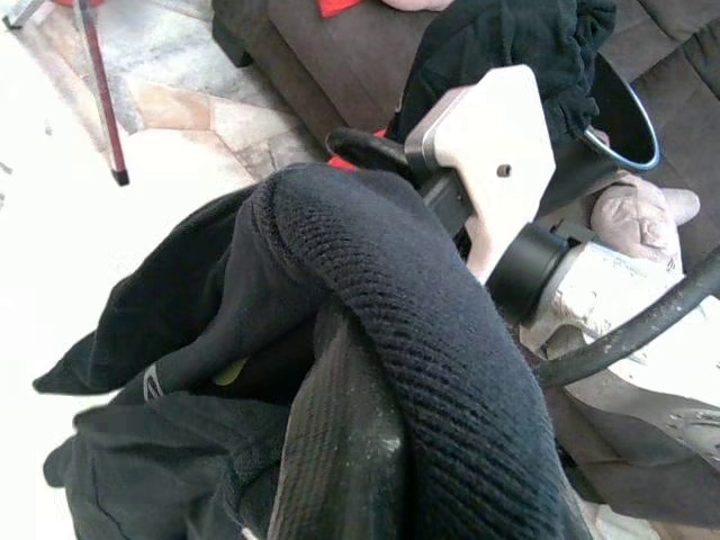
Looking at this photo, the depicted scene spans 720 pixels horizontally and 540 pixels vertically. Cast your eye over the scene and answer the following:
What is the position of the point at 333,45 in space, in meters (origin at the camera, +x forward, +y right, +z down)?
(0.986, -0.069, -0.483)

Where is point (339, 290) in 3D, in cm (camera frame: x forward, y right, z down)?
(6.4, -0.4, 0.3)

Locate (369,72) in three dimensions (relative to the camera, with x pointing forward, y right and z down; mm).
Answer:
(967, 9, -415)

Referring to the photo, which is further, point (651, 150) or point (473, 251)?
point (651, 150)

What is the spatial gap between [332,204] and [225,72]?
1304 mm

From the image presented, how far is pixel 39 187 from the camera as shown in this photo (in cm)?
83.1

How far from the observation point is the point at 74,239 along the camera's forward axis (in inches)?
32.59

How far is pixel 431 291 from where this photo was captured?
6.1 centimetres

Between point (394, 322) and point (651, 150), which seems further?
point (651, 150)

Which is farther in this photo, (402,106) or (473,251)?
(402,106)

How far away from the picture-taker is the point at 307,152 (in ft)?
4.100

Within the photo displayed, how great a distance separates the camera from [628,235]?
0.925 metres

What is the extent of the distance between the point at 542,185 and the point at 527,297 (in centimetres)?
5.2

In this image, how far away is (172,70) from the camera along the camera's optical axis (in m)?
1.118

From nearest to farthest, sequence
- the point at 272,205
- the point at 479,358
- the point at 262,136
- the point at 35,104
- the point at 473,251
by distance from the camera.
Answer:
1. the point at 479,358
2. the point at 272,205
3. the point at 473,251
4. the point at 35,104
5. the point at 262,136

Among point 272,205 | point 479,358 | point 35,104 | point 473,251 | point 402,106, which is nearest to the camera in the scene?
point 479,358

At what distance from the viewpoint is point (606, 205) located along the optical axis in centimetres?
94.8

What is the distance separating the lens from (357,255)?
65mm

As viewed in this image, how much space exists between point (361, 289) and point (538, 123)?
0.145 meters

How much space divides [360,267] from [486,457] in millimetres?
29

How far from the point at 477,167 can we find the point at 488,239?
0.033m

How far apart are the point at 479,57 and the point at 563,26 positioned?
0.084m

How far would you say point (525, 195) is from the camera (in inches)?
7.14
